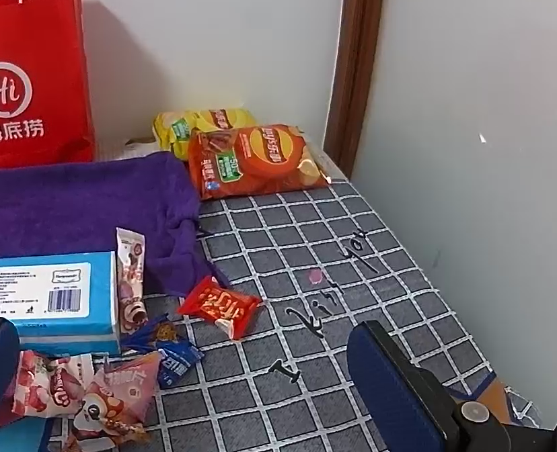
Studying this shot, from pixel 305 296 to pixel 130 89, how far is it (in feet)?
1.46

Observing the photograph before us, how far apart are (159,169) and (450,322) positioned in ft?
1.39

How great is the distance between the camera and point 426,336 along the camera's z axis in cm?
42.5

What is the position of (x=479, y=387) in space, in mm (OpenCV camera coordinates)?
(221, 168, 379)

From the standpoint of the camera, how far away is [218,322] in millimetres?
385

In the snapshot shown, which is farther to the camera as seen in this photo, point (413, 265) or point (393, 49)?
point (393, 49)

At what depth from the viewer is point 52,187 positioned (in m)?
0.51

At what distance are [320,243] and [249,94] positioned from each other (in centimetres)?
34.6

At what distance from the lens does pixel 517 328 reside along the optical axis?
505 millimetres

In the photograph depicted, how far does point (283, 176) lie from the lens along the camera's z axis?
0.58 meters

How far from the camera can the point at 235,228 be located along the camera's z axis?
1.697 feet

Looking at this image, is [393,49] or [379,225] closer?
[379,225]

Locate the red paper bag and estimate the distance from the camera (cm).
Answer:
[5,86], 42.8 cm

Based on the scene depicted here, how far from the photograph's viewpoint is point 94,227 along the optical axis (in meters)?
0.48

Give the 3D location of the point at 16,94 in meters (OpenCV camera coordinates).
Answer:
(-0.337, -0.175, 0.442)

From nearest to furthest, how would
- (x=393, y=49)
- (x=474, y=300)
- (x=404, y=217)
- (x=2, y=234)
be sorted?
(x=2, y=234)
(x=474, y=300)
(x=393, y=49)
(x=404, y=217)

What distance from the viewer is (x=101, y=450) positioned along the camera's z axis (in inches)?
10.81

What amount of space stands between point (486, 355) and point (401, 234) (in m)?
0.28
